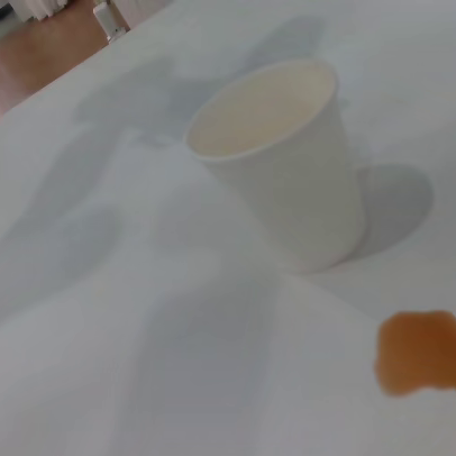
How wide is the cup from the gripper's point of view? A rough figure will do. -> Somewhere near 6 centimeters.
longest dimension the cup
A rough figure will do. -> Somewhere around 10 centimeters.
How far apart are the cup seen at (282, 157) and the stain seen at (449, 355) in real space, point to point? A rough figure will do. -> Somewhere around 11 centimeters.
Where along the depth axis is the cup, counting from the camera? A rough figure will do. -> I'd estimate 29 centimeters.
